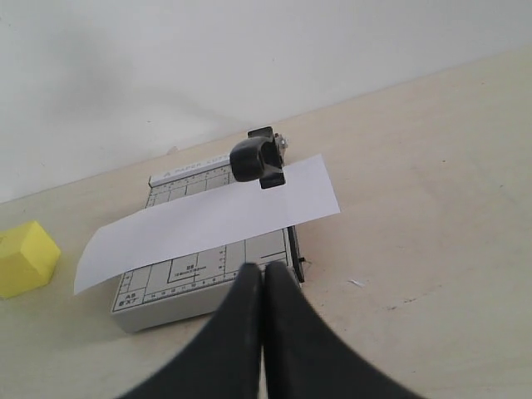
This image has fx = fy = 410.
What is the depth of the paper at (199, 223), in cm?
46.6
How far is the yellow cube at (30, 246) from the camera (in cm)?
50.8
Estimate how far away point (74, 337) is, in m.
0.43
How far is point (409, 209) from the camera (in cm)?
41.9
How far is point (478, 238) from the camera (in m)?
0.37
